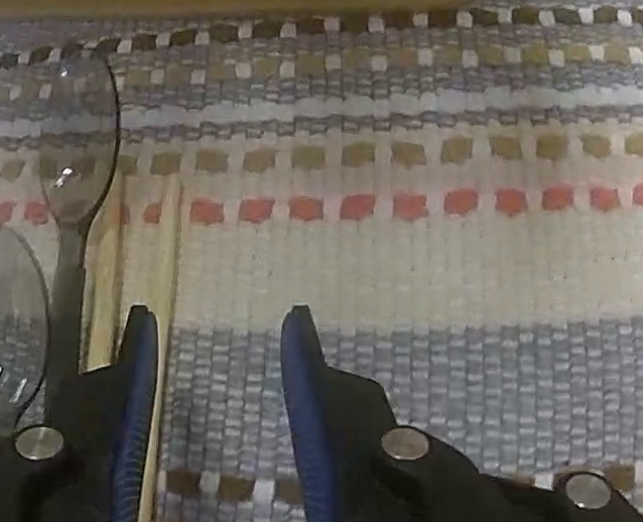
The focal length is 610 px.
What's the distance from my viewpoint to the surface at column 222, row 298 in cm? Digits only.
14.9

Can you tell how far the surface at column 178, row 351 is from the camera in cm? Digits only.
14.6

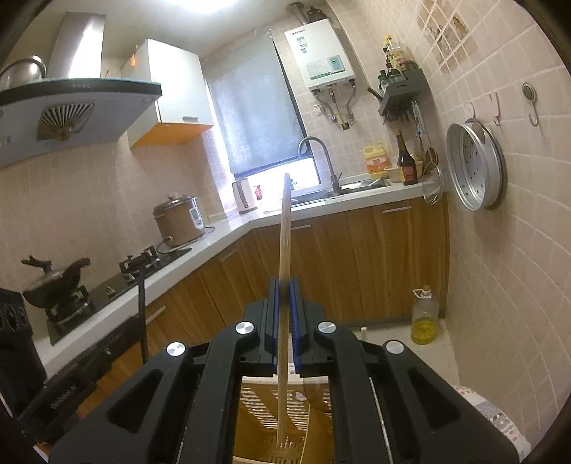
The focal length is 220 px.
What's the distance from my viewpoint to the surface at column 307, row 273 in cm? Digits only.
118.8

Can you tell how far the surface at column 136, row 84 is from the camera in cm? Digits only.
62.5

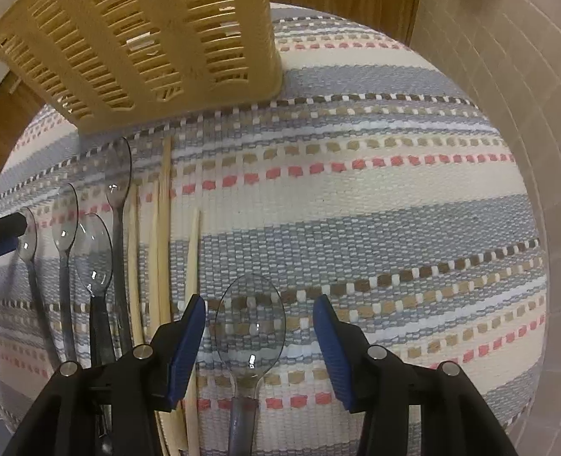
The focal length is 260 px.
What's the distance from my viewpoint to the surface at column 123, row 240 in cm? Digits only.
14.3

Can you tell how far the surface at column 283, row 173 is from the camera in cm? Digits only.
14.9

